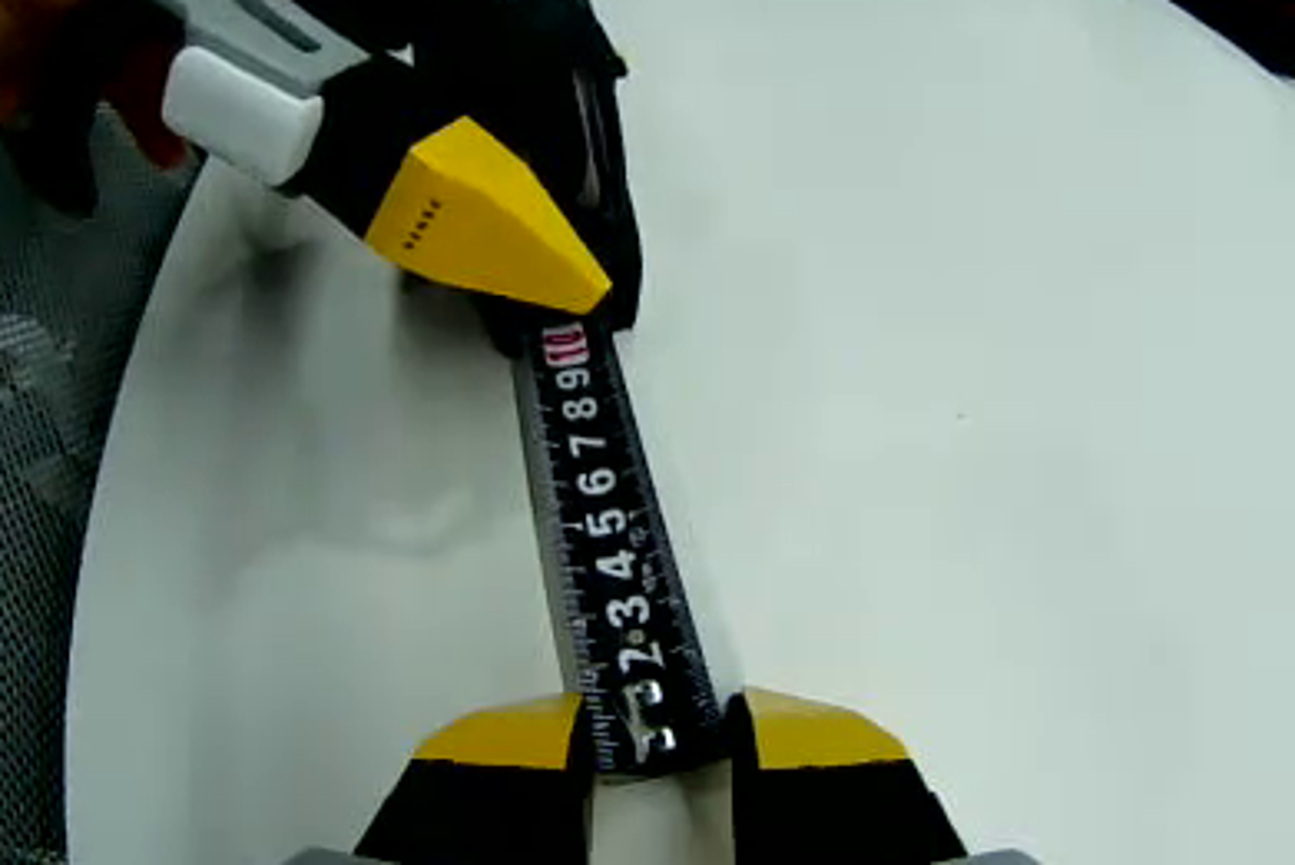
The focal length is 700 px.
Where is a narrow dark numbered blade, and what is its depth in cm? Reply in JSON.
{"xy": [630, 647], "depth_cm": 12.1}
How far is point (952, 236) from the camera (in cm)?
19.7
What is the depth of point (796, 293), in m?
0.188
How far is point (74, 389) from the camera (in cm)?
19.0
